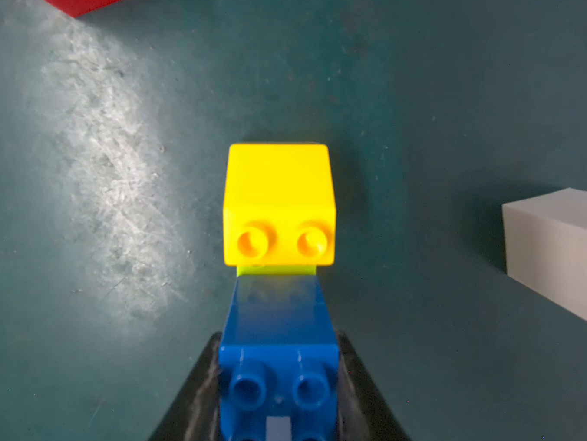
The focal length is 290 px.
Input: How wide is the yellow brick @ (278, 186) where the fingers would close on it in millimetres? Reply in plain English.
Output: Width-wise, the yellow brick @ (278, 186) comes in at 35mm.
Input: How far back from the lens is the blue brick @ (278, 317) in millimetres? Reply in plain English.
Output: From where the picture was taken, the blue brick @ (278, 317) is about 87mm away.
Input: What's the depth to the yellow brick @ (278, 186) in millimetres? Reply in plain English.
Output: The z-distance from the camera to the yellow brick @ (278, 186) is 94mm.
